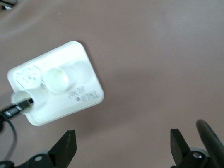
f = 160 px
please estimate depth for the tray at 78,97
55.2 cm
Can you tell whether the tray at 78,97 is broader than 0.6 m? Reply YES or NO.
NO
